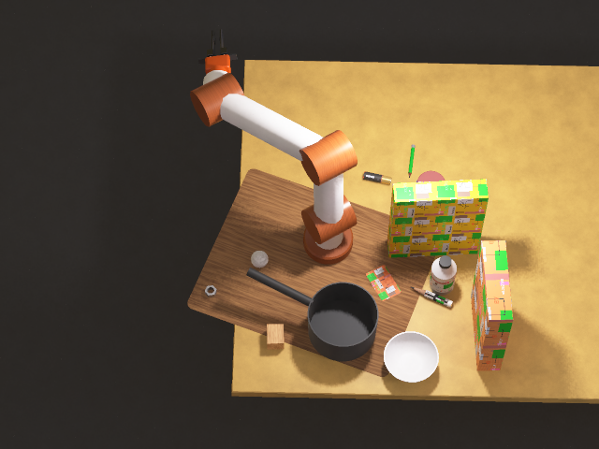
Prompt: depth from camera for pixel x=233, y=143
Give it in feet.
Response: 18.1 ft.

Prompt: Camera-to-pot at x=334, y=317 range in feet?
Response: 14.8 ft.

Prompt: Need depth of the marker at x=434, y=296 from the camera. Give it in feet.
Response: 14.8 ft.

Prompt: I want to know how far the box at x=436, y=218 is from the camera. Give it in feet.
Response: 14.4 ft.

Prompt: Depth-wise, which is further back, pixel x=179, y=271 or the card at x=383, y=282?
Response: Pixel x=179, y=271.

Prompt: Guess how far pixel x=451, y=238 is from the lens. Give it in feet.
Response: 14.8 ft.

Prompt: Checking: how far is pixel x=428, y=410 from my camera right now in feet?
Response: 16.8 ft.

